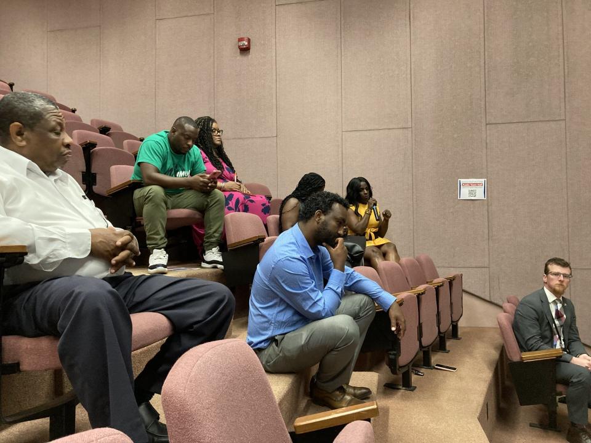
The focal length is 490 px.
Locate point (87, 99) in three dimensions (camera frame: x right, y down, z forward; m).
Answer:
(-1.80, -1.05, 4.26)

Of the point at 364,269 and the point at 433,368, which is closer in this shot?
the point at 364,269

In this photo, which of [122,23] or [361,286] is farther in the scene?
[122,23]

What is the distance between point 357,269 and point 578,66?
8.42ft

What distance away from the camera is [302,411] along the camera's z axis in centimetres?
149

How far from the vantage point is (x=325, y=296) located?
1.50 metres

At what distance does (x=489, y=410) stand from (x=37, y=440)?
2.04 meters

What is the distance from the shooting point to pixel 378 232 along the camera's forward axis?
10.4 ft

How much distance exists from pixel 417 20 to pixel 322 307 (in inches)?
117

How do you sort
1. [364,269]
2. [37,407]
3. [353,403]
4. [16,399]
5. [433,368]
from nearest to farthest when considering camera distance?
[37,407] → [16,399] → [353,403] → [364,269] → [433,368]

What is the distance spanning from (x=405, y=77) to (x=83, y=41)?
2.77 m

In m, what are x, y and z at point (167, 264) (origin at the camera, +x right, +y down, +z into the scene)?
(-0.65, 0.22, 2.50)

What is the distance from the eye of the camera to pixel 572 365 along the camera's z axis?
2451 mm

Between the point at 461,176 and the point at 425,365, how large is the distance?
1.59 metres

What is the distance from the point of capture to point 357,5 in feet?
12.5

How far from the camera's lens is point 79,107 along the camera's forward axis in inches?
168

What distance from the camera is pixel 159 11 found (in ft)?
13.6

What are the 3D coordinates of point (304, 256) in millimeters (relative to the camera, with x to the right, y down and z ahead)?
(27, 108, 1501)

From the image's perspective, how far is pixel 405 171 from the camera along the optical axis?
3682 mm

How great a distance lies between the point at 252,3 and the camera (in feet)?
13.1

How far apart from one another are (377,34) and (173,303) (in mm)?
3221

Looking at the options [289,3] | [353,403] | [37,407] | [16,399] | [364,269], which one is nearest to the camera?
[37,407]
